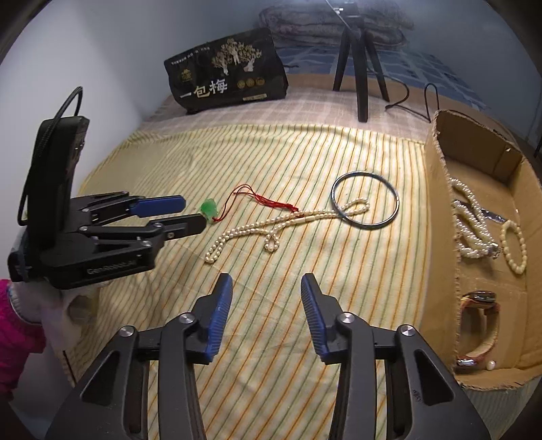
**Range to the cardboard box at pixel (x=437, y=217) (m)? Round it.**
About 0.13 meters

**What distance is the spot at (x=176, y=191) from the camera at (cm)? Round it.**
About 25 centimeters

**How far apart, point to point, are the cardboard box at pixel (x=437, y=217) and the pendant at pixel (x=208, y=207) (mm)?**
About 224 millimeters

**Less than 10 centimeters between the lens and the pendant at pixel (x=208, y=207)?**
Nope

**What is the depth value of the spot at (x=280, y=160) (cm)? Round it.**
About 24 centimeters

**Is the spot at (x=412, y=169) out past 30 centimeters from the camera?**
Nope

